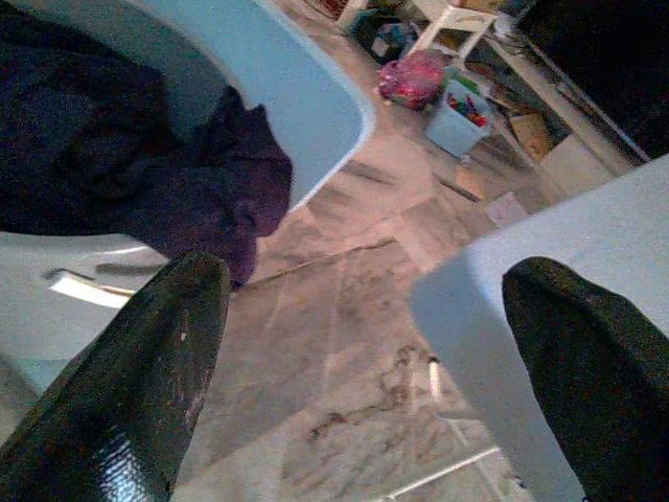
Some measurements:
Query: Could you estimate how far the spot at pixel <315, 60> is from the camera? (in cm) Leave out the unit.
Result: 45.6
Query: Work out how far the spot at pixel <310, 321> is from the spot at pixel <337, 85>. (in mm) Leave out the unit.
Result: 718
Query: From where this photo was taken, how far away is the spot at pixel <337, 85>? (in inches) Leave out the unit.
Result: 17.9
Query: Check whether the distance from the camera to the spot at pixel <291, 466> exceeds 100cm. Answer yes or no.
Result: No
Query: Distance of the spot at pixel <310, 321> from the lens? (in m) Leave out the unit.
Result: 1.069
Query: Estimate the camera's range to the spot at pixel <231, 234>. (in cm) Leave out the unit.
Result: 32.4
